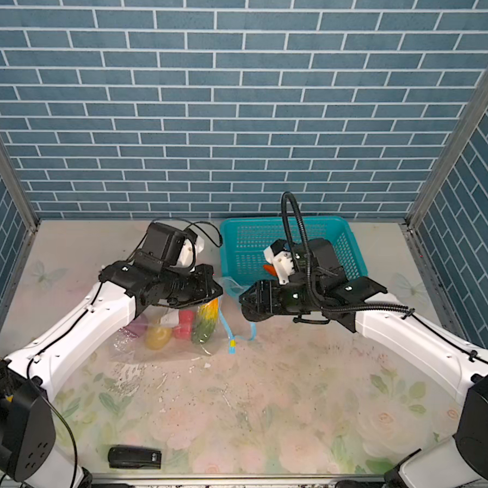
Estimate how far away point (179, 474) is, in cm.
79.6
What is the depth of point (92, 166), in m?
1.113
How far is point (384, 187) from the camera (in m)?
1.183
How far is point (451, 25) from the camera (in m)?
0.841
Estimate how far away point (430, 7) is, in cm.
81.6
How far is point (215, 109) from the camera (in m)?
0.981
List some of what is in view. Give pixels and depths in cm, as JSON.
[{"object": "black rectangular device", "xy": [125, 457], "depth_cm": 77.6}]
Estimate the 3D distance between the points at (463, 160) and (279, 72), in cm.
54.6
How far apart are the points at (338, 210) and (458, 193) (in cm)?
31.9
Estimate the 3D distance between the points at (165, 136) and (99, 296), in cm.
61.2
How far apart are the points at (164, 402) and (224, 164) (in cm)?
63.5
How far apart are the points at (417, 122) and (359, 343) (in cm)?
57.6
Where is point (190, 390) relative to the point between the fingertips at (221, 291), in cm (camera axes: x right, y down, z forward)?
-6.7, 22.9, 7.9
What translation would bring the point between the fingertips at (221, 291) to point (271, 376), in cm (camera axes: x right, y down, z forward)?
11.8, 20.6, 10.8
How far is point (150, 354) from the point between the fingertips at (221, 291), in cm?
26.2
